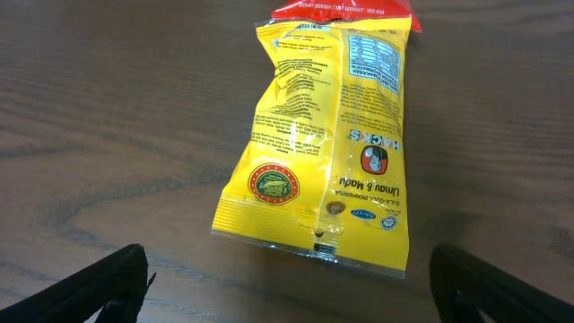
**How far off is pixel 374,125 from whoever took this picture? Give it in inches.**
6.7

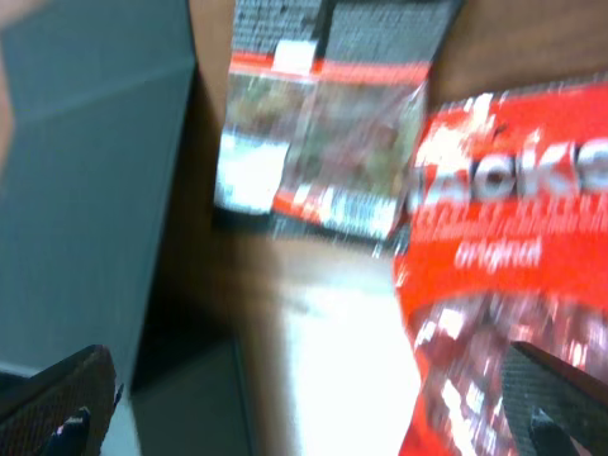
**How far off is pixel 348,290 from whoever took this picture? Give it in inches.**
8.4

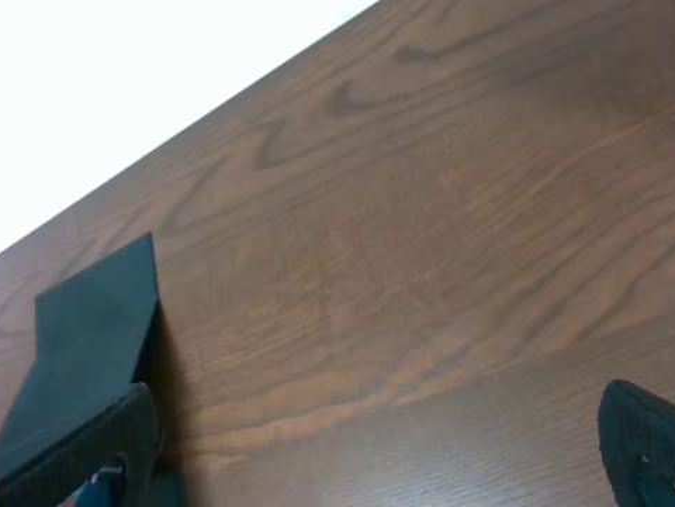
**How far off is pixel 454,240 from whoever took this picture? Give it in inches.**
13.6

